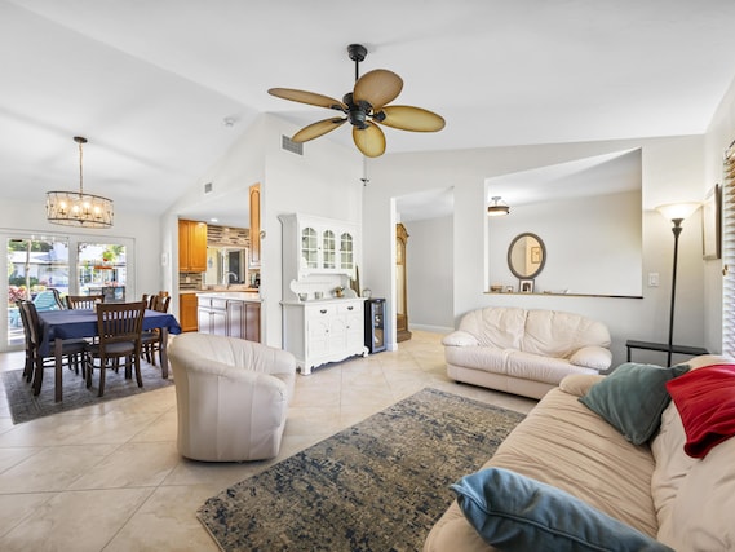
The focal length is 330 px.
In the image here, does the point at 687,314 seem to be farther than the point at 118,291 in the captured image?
No

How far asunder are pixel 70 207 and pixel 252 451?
146 inches

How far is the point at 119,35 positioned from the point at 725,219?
4.82 metres

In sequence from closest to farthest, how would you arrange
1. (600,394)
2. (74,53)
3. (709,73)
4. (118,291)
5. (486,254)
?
(600,394), (709,73), (74,53), (486,254), (118,291)

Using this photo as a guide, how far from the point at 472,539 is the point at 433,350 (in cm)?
427

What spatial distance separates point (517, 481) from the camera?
0.83 m

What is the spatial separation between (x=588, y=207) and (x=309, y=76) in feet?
15.5

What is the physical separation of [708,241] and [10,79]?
20.7 feet

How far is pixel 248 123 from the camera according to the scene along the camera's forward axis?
423cm

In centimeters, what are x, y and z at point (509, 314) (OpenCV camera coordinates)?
(160, 44, 370)

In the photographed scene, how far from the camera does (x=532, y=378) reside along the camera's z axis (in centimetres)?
301

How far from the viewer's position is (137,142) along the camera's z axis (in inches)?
170

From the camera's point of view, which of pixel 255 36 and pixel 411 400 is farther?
pixel 411 400

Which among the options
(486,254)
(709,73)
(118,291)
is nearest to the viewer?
(709,73)

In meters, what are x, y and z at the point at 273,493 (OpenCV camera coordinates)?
(-0.51, 1.19, 1.82)

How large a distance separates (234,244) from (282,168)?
3992mm

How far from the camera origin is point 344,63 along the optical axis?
2.70m

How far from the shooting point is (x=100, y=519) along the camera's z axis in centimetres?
166

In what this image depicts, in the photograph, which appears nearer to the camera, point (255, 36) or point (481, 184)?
point (255, 36)

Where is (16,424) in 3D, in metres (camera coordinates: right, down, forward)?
(-2.82, 1.20, 2.70)

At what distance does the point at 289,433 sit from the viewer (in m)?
2.50

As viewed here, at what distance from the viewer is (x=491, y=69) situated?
252 centimetres

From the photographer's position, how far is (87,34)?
9.08 feet
